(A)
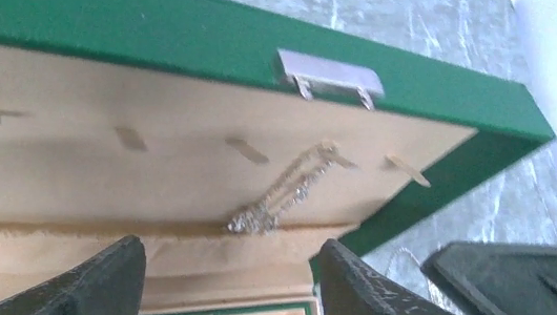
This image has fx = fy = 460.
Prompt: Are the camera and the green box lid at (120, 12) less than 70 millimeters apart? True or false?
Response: False

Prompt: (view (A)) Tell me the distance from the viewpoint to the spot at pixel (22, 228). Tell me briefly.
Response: Close to 171 millimeters.

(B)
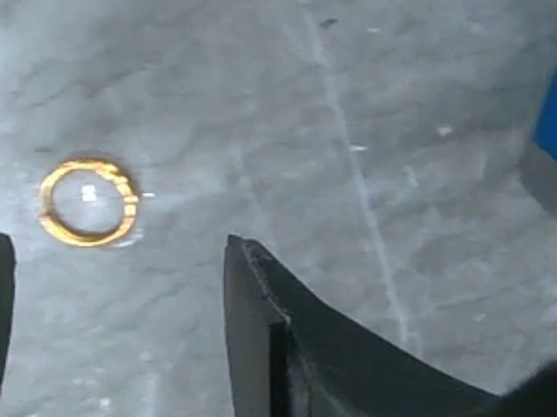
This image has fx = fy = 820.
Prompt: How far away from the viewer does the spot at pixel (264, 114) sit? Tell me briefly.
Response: Roughly 172 millimeters from the viewpoint.

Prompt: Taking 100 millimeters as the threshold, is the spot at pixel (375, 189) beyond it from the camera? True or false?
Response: True

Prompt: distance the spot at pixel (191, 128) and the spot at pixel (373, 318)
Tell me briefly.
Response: Roughly 63 millimeters.

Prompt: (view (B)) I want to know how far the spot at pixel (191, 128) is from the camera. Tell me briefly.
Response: Roughly 172 millimeters from the viewpoint.

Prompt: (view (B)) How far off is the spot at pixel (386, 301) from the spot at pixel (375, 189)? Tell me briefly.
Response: roughly 29 millimeters

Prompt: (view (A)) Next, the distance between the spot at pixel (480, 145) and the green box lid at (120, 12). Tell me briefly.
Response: Approximately 169 millimeters.

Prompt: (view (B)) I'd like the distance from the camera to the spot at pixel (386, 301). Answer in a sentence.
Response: The depth is 196 millimeters.

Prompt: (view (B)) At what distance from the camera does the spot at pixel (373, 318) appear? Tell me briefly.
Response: Estimated at 197 millimeters.

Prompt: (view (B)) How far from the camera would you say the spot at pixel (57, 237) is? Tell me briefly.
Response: About 180 millimeters.

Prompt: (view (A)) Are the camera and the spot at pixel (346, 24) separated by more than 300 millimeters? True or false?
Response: True

